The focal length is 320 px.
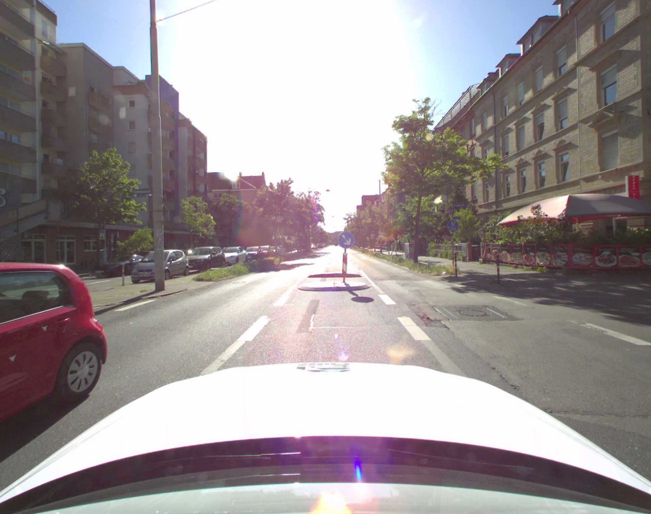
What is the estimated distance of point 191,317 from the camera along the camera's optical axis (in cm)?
725

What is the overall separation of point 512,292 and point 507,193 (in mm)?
23658

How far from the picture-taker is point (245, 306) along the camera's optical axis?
328 inches

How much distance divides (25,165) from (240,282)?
29270 millimetres

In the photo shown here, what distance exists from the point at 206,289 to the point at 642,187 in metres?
21.1

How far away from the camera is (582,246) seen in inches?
531

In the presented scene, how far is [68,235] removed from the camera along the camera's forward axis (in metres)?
28.1

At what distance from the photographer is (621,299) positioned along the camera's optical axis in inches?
335

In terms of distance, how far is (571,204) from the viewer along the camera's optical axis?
1519 cm

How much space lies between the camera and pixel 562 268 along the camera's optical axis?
1440 centimetres

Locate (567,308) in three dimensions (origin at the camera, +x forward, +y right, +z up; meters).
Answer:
(7.44, 5.40, -1.12)

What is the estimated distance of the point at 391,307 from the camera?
24.8ft

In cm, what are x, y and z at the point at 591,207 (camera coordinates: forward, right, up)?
(1512, 1222, 228)

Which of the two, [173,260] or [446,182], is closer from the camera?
[173,260]

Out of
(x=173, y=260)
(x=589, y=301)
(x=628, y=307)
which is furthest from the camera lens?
(x=173, y=260)

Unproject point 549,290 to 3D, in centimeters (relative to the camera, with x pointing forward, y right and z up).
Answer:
(1001, 673, -100)

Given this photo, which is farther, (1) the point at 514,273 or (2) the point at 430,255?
(2) the point at 430,255

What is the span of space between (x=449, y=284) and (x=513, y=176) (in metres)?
21.4

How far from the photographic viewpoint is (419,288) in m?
10.8

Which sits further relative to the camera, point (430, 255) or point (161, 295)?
point (430, 255)

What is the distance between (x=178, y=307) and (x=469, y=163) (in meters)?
16.3

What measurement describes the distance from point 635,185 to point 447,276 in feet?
36.3

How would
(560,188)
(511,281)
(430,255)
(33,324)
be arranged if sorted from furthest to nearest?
(430,255)
(560,188)
(511,281)
(33,324)
